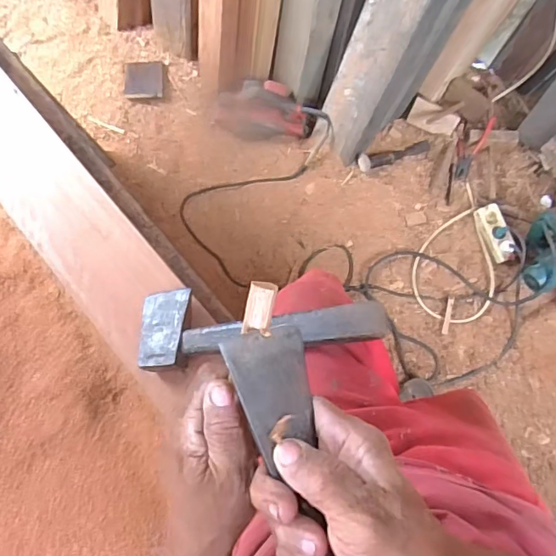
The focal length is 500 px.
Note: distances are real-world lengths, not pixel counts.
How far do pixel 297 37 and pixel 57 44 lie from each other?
2.582 feet

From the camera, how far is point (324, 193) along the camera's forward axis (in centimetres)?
143.5

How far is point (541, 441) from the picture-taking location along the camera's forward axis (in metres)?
1.233

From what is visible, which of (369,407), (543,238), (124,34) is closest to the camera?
(369,407)

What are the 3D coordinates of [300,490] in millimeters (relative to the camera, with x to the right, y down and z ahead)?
(12, 117, 268)

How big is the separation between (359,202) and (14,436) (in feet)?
3.368

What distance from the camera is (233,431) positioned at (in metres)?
0.298

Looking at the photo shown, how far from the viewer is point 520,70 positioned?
1.442 meters

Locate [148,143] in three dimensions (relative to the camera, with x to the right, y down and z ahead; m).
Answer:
(-0.387, -0.404, 1.521)

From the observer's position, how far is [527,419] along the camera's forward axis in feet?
4.042

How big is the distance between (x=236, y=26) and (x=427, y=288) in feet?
2.811

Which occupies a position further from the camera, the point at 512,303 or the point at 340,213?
the point at 340,213

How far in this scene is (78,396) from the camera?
772 millimetres

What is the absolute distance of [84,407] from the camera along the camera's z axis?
30.13 inches

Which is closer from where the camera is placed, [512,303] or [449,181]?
[512,303]

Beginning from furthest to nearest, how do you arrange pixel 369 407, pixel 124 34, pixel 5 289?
pixel 124 34 → pixel 5 289 → pixel 369 407

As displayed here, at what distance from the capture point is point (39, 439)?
0.737 m

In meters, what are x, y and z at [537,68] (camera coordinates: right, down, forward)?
(0.715, -0.575, 1.382)

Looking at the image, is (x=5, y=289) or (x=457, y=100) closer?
(x=5, y=289)

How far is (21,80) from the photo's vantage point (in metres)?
0.883

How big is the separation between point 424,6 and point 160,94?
31.89 inches

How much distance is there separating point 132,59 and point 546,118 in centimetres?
121.3

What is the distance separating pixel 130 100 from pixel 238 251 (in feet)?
1.970
